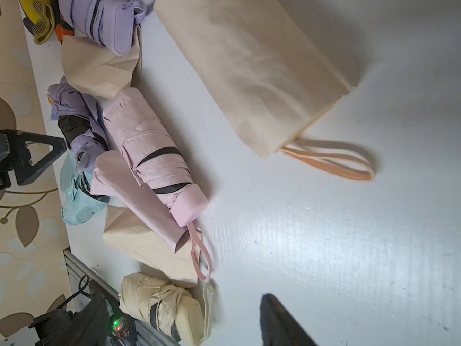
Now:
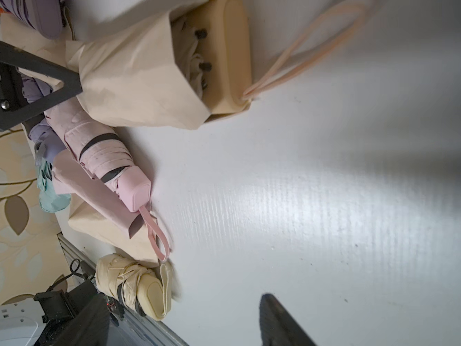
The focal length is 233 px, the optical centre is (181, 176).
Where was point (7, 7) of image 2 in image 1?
[76, 24]
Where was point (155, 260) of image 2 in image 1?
[195, 279]
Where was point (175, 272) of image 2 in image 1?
[218, 295]
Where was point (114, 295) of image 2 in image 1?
[143, 316]
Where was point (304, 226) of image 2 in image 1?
[399, 248]
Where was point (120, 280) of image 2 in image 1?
[154, 299]
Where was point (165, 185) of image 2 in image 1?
[226, 202]
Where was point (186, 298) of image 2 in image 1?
[227, 324]
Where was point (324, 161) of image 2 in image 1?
[432, 183]
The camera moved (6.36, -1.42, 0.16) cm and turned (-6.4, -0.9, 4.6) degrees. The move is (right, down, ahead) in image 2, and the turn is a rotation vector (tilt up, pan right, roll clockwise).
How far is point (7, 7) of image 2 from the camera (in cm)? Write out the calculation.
Same point in image 1: (76, 24)
Lens distortion: small, but non-square pixels can throw off triangulation
Depth ≈ 28.7 cm
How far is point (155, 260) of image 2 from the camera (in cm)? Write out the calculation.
Same point in image 1: (195, 279)
Lens distortion: small, but non-square pixels can throw off triangulation
Depth ≈ 29.5 cm
